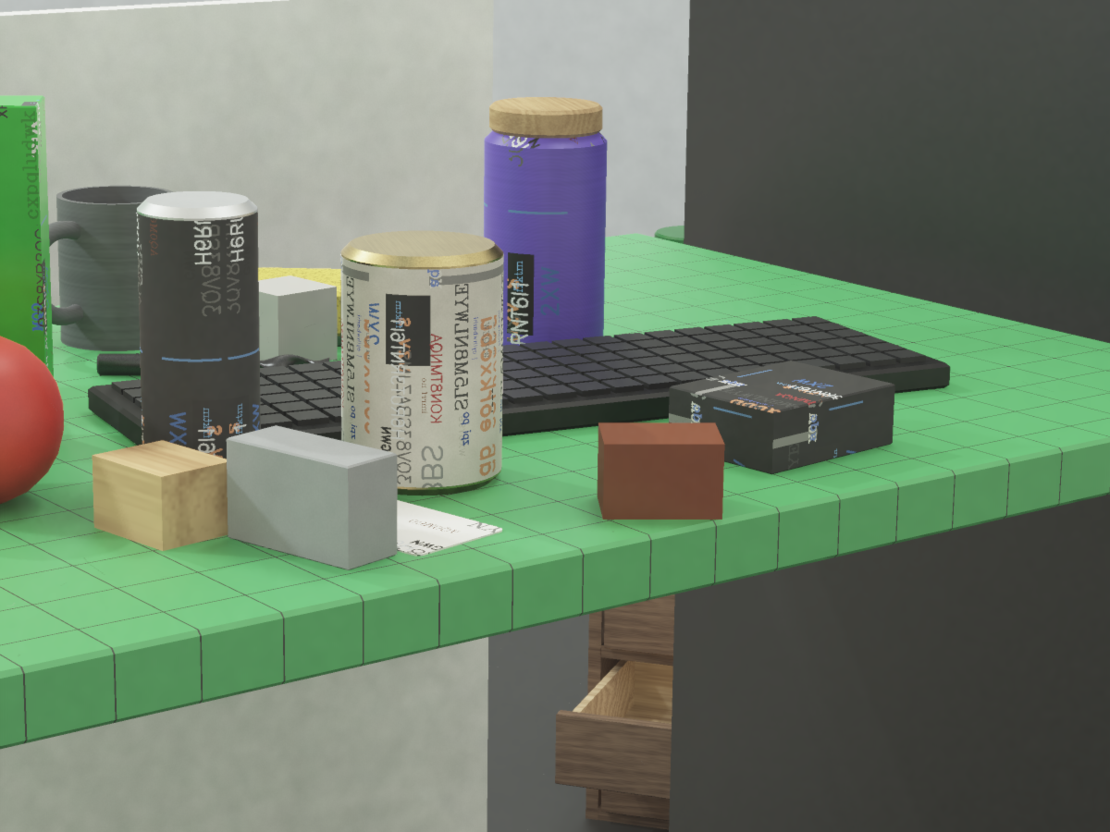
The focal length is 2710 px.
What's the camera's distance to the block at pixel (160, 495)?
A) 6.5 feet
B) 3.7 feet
B) 3.7 feet
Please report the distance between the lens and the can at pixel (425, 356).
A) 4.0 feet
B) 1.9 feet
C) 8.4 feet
A) 4.0 feet
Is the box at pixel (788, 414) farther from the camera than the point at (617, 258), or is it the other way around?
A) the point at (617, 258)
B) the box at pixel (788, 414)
A) the point at (617, 258)
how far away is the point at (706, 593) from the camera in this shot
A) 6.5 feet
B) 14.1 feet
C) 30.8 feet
A) 6.5 feet
